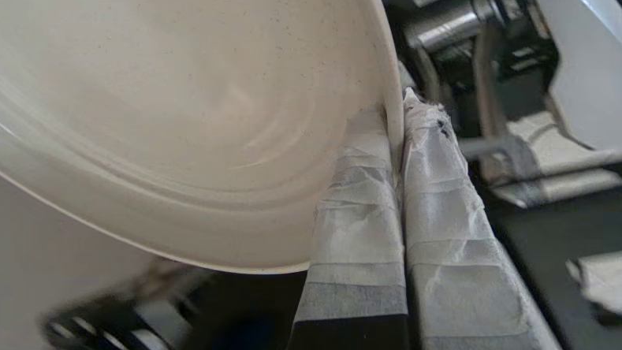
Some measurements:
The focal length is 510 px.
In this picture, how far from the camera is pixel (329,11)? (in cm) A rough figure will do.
15 cm.
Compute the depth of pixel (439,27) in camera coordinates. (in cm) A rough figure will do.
87 cm.
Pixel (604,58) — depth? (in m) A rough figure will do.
0.80 m.
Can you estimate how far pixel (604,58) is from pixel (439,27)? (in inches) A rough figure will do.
11 in.
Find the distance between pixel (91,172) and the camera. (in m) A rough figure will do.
0.26 m.
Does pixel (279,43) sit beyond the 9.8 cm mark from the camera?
Yes.
